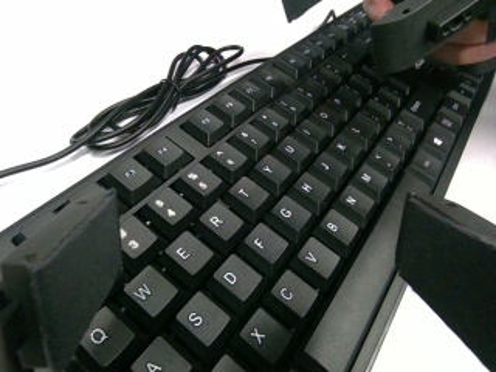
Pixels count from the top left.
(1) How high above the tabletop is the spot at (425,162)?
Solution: Its height is 16 millimetres.
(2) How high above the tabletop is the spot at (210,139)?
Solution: Its height is 19 millimetres.
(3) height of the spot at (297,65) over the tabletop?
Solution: Its height is 21 millimetres.
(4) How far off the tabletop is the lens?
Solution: The camera is at 131 millimetres.
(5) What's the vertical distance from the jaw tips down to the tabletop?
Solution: The tips are 41 millimetres up.
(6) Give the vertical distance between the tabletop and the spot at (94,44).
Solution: Its height is 0 millimetres.
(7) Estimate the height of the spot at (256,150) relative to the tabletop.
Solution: Its height is 20 millimetres.
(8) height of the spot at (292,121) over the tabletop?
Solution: Its height is 17 millimetres.
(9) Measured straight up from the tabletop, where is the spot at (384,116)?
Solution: Its height is 17 millimetres.
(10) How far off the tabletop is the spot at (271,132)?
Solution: Its height is 18 millimetres.
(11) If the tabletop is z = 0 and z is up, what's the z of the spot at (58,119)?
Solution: Its height is 0 millimetres.
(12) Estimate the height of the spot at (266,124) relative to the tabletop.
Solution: Its height is 20 millimetres.
